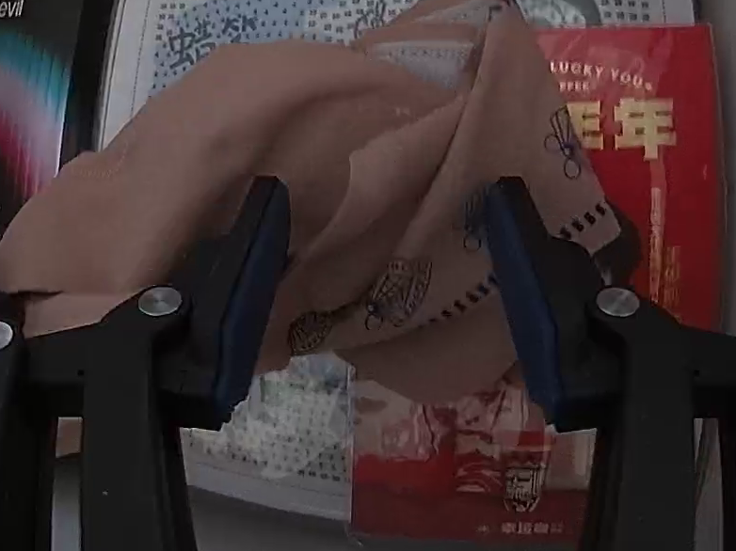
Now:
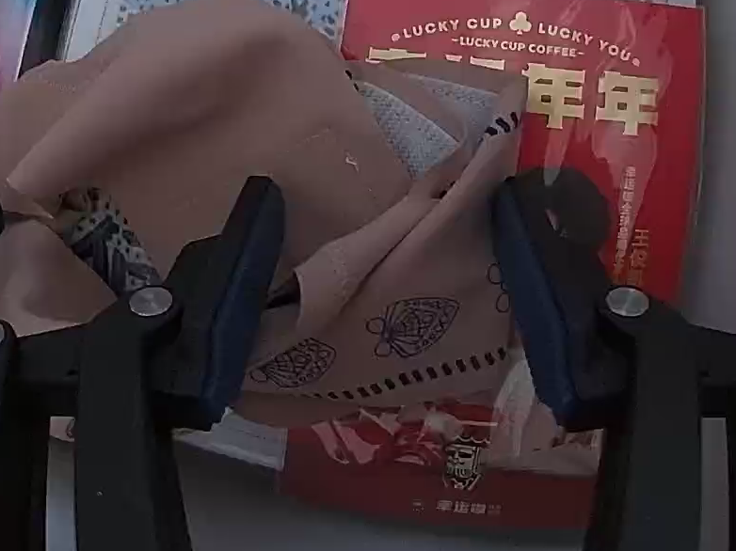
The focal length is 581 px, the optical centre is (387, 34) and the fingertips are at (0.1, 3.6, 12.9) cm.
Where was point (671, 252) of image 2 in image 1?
[705, 272]
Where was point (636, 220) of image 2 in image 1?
[665, 239]
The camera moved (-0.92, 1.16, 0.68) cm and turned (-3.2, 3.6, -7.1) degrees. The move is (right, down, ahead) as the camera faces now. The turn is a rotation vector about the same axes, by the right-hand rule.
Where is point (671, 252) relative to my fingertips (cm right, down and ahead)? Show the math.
Match in image 1: (705, 272)
Lens distortion: too large to triangulate
Depth by eye ≈ 13.1 cm
Right of the camera ≈ 7.4 cm
Down from the camera ≈ 5.7 cm
From the fingertips = (right, down, depth) − fingertips = (7.4, 5.7, 13.1) − (0.1, 3.6, 12.9) = (7.3, 2.1, 0.2) cm
Would closing now pinch that exact spot? no
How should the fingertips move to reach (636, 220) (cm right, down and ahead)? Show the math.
Match in image 1: (665, 239)
Lens distortion: too large to triangulate
Depth by eye ≈ 13.4 cm
Right of the camera ≈ 6.4 cm
Down from the camera ≈ 4.8 cm
From the fingertips = (right, down, depth) − fingertips = (6.4, 4.8, 13.4) − (0.1, 3.6, 12.9) = (6.3, 1.2, 0.5) cm
Would closing now pinch that exact spot? no
